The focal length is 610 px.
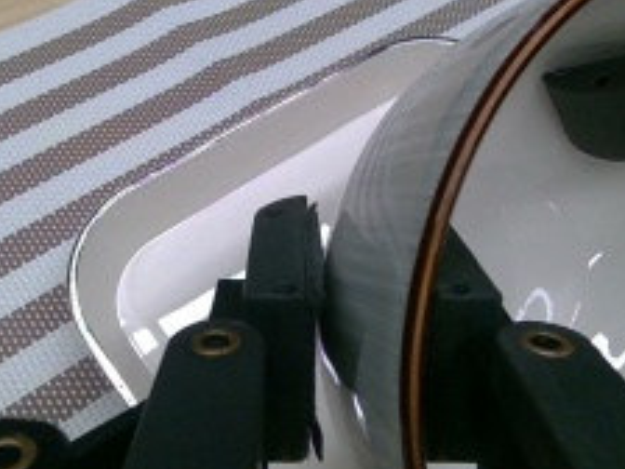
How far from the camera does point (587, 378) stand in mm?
64

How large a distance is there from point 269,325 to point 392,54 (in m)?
0.143

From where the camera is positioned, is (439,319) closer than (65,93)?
Yes

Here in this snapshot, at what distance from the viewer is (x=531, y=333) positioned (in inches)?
2.84

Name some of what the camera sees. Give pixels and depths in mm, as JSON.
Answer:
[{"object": "white plate", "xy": [177, 249], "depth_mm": 171}]

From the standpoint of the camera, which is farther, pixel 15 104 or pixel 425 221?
pixel 15 104

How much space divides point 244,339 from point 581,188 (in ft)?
0.349

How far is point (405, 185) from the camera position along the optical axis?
0.254ft

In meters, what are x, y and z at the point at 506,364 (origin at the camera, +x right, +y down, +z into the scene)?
(0.021, 0.014, 0.067)

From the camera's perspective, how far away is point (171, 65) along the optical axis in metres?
0.213

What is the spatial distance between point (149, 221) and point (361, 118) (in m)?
0.079

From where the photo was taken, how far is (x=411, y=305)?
71mm

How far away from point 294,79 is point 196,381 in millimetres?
165

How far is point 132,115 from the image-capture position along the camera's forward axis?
19.9 centimetres

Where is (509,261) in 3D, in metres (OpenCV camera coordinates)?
(0.048, 0.006, 0.151)

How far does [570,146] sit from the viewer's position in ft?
0.447

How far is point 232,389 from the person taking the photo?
6.2 centimetres

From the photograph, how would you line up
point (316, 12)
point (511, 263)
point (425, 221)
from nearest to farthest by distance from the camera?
1. point (425, 221)
2. point (511, 263)
3. point (316, 12)
